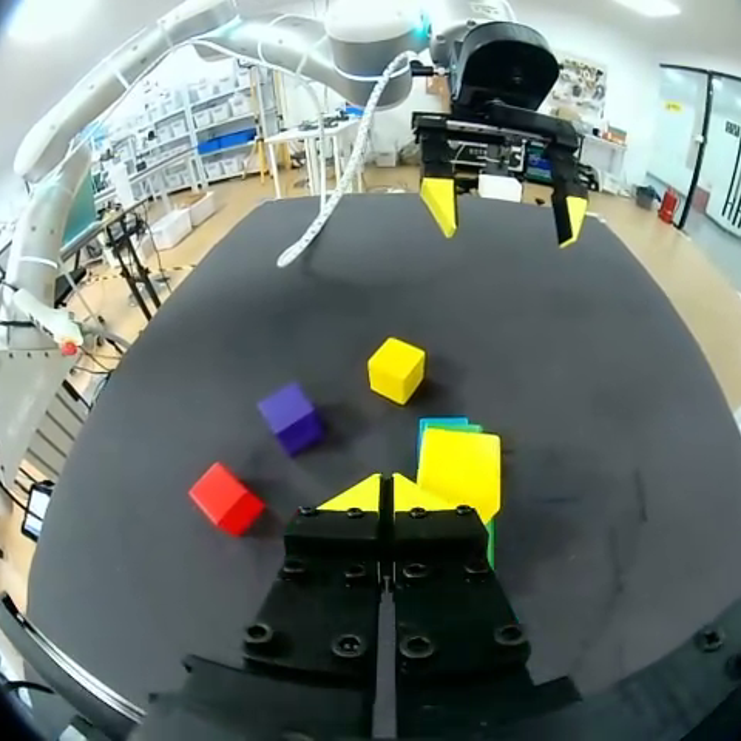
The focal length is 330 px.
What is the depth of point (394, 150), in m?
3.363
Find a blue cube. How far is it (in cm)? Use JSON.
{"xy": [287, 409], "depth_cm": 19.8}
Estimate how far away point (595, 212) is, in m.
2.660
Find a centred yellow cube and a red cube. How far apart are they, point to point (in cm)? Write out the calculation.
Centred yellow cube: pixel (397, 362), depth ≈ 22.6 cm
Red cube: pixel (229, 505), depth ≈ 15.2 cm
Difference across the image ≈ 12.4 cm
Depth difference = 22.6 - 15.2 = 7.4 cm
Distance = √(difference across the image² + depth difference²) = √(12.4² + 7.4²) = 14.4 cm
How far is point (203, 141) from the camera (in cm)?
318.6
